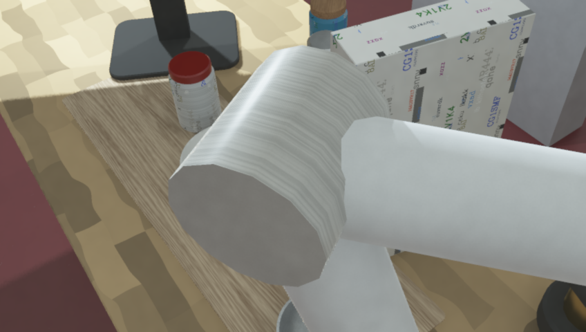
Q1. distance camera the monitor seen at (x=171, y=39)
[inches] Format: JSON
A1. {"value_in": 42.2}

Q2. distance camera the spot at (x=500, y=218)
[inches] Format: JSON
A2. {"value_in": 10.7}

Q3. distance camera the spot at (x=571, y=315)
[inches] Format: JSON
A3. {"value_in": 25.3}

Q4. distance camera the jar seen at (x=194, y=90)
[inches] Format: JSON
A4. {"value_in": 33.7}

